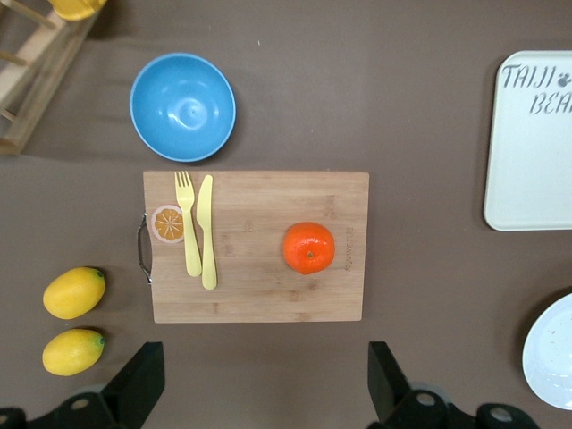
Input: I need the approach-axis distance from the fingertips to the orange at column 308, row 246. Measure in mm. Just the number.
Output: 311
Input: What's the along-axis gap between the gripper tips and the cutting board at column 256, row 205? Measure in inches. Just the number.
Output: 14.1
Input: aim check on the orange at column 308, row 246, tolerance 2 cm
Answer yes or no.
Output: No.
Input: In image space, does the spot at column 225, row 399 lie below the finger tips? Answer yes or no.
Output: Yes.
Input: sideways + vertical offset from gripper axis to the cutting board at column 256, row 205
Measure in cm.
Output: left by 3.8, up by 5.1
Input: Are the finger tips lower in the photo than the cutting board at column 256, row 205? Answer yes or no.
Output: Yes.
